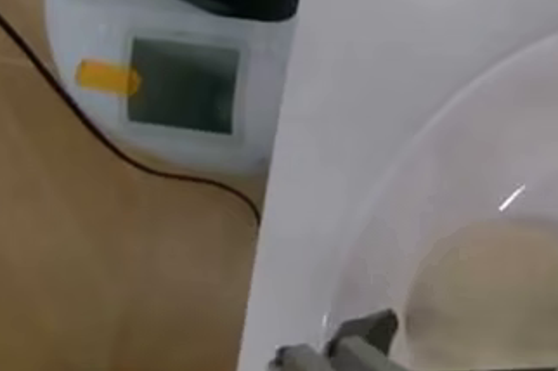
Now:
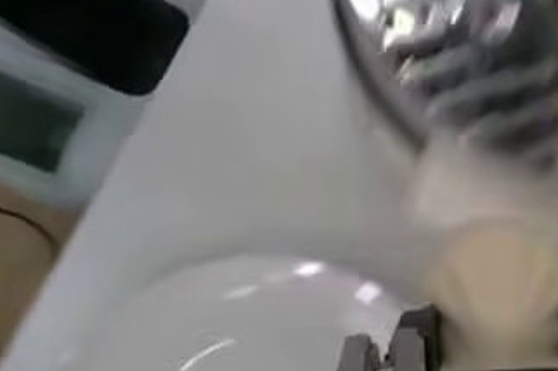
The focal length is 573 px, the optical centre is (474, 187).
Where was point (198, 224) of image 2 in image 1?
[460, 34]
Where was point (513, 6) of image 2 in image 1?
out of view
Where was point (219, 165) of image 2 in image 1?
out of view
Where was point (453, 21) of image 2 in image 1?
out of view
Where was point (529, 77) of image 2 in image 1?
out of view
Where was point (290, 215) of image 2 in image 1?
out of view
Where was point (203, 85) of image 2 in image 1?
out of view
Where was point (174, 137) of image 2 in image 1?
out of view
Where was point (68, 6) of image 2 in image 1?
out of view
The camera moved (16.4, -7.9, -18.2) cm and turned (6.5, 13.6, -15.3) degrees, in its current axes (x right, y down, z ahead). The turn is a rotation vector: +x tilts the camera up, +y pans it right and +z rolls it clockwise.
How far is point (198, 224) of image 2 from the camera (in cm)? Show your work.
In image 1: (460, 34)
Lens distortion: small
Without the rotation = (460, 34) rotated by (-6.5, -13.6, 15.3) degrees = (357, 82)
Disparity in x = 357 - 198 = 159 px
Pixels from centre = 357 - 474 = -117 px
Depth = (focal length * move right - pixels from centre * move ahead) / disparity = (573 * 16.4 - (-117) * (-18.2)) / 159 = (9397.2 - 2129.4) / 159 = 7267.8 / 159 = 45.7 cm
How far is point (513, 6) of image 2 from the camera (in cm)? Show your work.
In image 1: out of view, so can't triangulate
Depth by eye ≈ 37.4 cm
